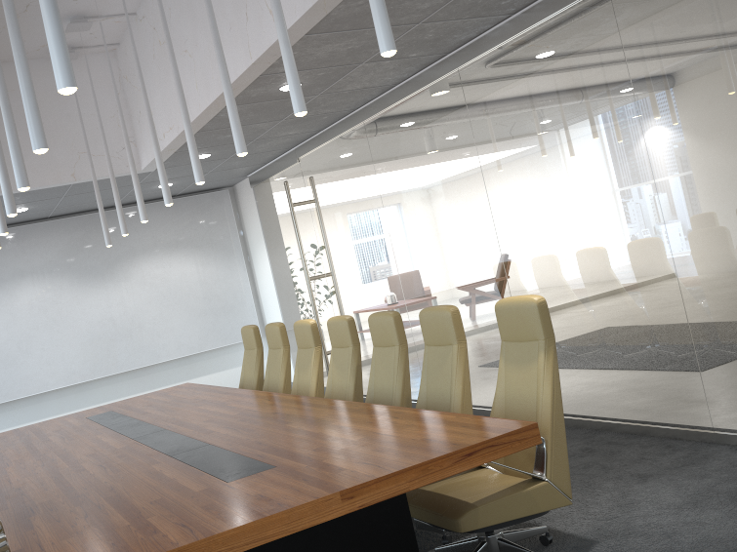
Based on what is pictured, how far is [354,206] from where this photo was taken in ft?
34.2

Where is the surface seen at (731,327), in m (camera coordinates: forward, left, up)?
(5.92, -2.42, -0.34)

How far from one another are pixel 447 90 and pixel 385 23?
4729 mm

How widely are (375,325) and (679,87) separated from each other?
270cm

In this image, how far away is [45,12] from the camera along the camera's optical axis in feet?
9.80

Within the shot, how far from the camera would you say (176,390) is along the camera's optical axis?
9.29 metres

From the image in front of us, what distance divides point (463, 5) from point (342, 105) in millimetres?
3066

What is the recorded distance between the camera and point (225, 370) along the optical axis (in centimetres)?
1395

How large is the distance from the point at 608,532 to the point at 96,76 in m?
7.99

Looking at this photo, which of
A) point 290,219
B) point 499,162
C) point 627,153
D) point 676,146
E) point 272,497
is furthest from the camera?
point 290,219

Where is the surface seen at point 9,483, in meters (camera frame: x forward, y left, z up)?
(5.66, 2.37, -1.37)

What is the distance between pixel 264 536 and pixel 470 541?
72.1 inches

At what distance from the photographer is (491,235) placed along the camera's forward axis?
8.09 metres

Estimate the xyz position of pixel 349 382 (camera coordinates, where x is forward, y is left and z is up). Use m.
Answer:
(7.00, 0.15, -0.86)

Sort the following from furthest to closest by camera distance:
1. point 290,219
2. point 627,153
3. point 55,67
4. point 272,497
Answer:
point 290,219 > point 627,153 > point 272,497 > point 55,67

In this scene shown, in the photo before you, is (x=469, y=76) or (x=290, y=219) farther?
(x=290, y=219)

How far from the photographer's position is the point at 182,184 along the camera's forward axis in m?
12.6

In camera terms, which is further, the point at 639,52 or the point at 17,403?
the point at 17,403

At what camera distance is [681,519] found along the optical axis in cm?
498

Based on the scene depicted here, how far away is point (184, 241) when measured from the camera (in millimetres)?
13615

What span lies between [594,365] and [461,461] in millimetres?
3623

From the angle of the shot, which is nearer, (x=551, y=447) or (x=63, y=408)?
(x=551, y=447)

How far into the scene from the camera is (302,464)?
14.1 ft
